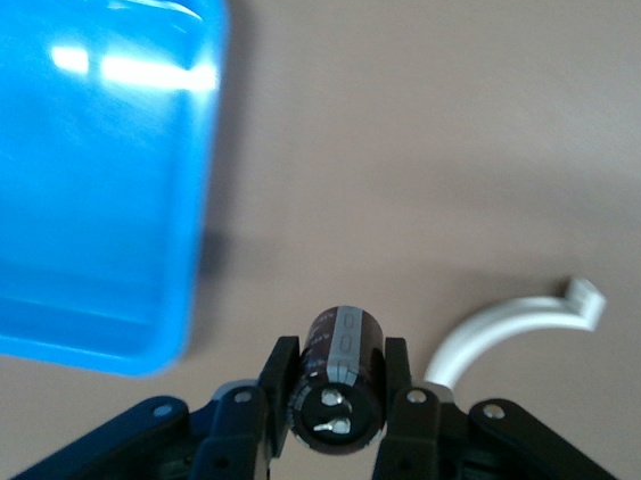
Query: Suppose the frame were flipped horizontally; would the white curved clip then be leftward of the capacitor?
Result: yes
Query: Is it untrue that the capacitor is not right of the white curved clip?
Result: no
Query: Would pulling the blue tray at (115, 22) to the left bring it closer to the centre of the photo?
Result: no
